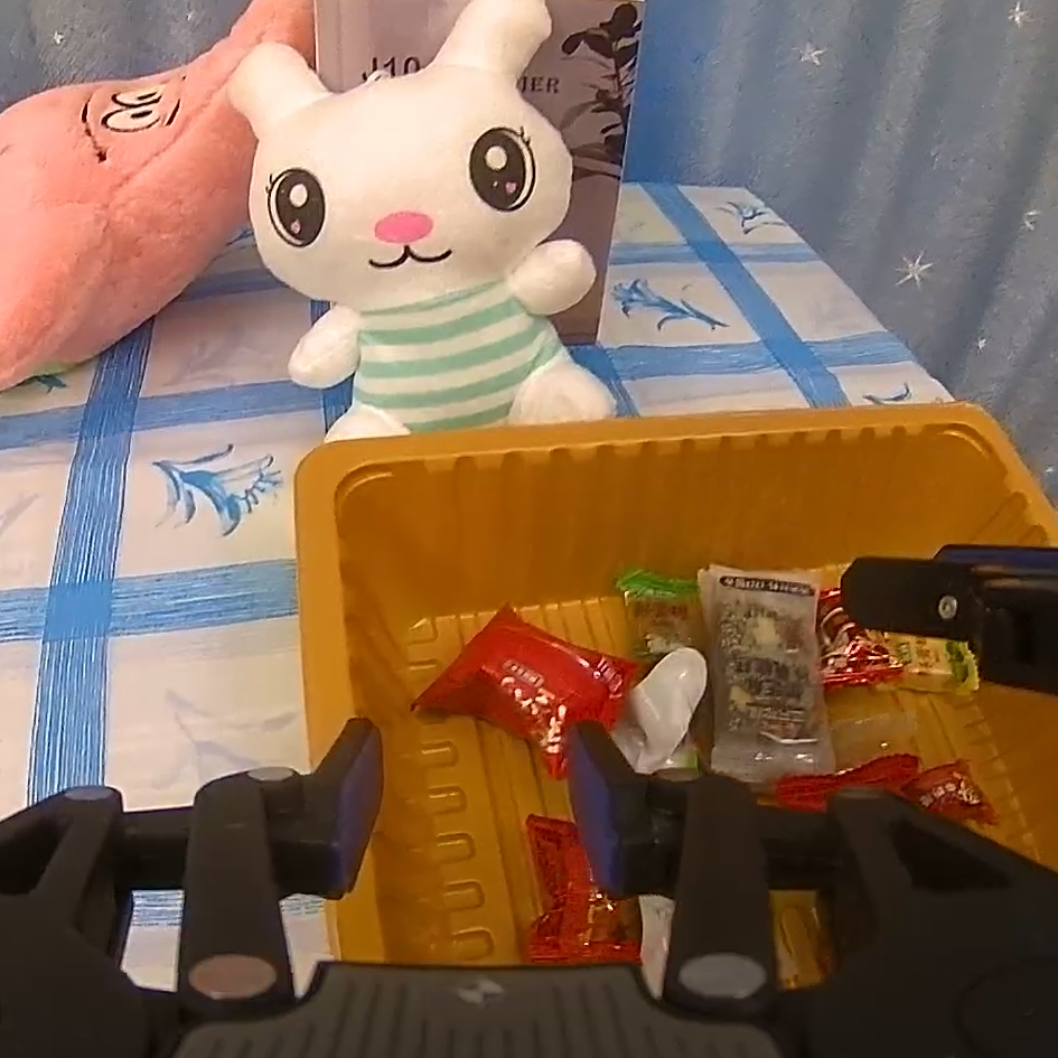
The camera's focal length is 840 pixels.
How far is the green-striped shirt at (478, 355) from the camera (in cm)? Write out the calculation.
Actual size ≈ 8.0 cm
Opposite edges: (354, 381), (558, 339)
Size in pixels = √((558 − 354)² + (381 − 339)²) = 208 px
Depth = focal length × actual size / size in pixels = 840 × 8.0 / 208 = 32.3 cm
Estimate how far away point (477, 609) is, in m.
0.301
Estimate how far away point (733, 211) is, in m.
0.546
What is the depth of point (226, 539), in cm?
32.5
